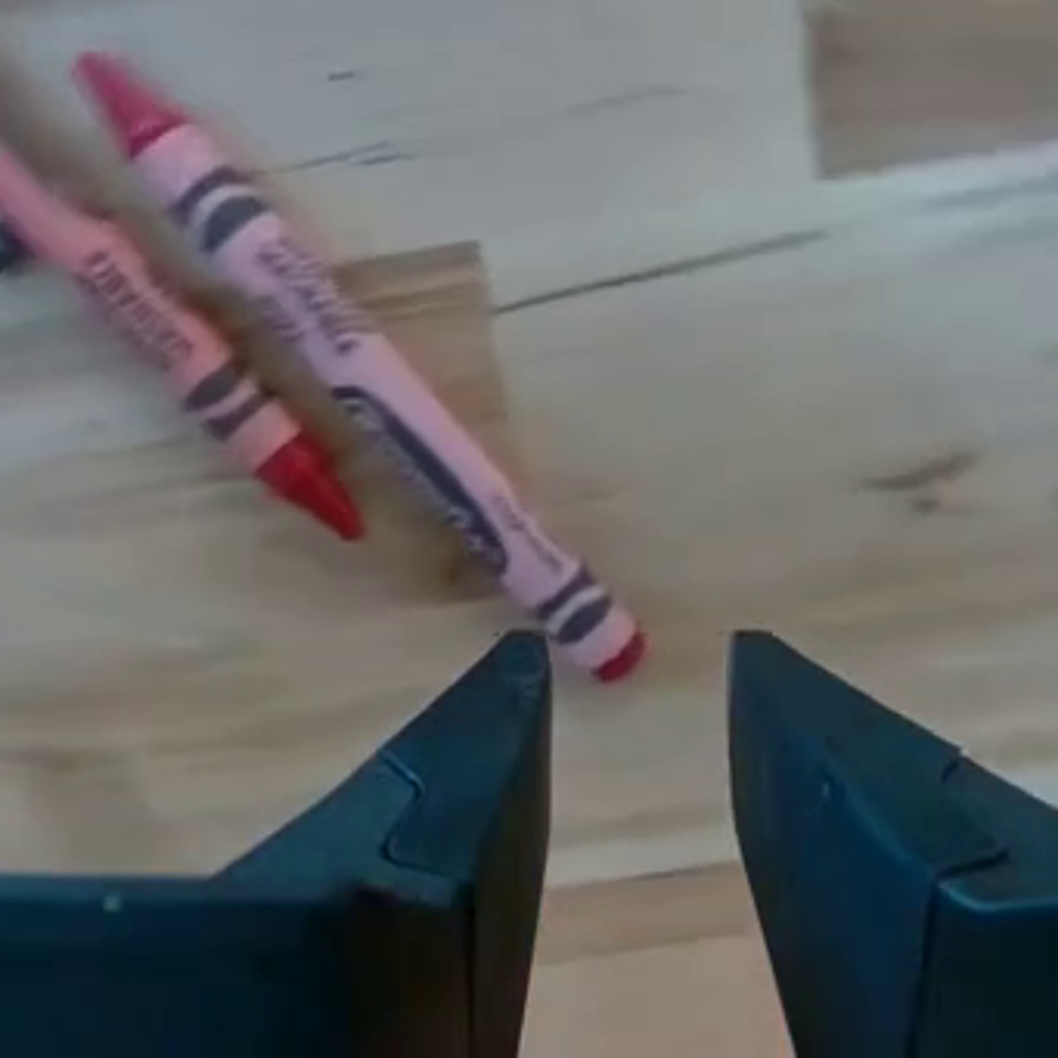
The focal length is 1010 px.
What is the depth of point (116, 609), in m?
0.129
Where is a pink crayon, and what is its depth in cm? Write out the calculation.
Position in the image: (271, 268)
Edge pixels: (86, 57), (625, 674)
Apparent size = √((625 − 86)² + (674 − 57)²) = 819 px
True size ≈ 9.5 cm
Distance = focal length × true size / apparent size = 1010 × 9.5 / 819 = 11.7 cm
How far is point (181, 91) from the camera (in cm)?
11.2
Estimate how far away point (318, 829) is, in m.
0.064
